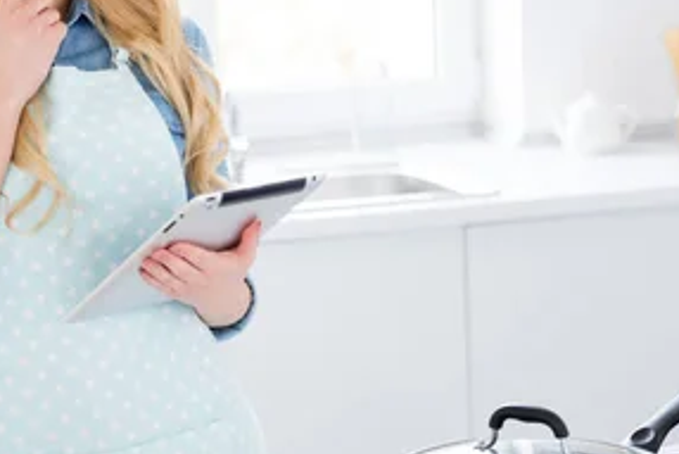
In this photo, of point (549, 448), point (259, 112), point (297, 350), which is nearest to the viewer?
point (549, 448)

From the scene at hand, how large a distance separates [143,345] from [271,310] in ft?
4.14

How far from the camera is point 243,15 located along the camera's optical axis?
12.9 feet

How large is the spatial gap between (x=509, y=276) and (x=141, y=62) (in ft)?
4.57

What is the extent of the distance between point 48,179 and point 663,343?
5.80ft

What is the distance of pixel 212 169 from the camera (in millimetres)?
2157

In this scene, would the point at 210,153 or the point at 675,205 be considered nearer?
the point at 210,153

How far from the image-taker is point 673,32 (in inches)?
155

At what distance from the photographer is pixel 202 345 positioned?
205cm

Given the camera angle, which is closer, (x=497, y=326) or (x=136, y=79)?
(x=136, y=79)

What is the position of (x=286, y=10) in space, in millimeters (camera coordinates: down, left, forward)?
(-454, 112, 3978)

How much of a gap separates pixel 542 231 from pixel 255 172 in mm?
660

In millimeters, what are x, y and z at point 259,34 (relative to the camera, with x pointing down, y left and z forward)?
(-402, 166, 3964)

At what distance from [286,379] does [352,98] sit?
0.85 m

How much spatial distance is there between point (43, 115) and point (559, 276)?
1555 mm

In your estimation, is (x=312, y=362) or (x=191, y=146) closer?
(x=191, y=146)

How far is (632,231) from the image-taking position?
345cm

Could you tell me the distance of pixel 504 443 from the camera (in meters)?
1.74

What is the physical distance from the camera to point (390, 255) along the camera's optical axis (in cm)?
330

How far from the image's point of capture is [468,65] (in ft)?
13.6

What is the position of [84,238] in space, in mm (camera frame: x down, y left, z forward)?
(13, 270, 2005)

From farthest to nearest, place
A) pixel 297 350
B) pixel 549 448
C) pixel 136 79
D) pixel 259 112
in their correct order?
pixel 259 112 → pixel 297 350 → pixel 136 79 → pixel 549 448

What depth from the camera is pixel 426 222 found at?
3.29 meters
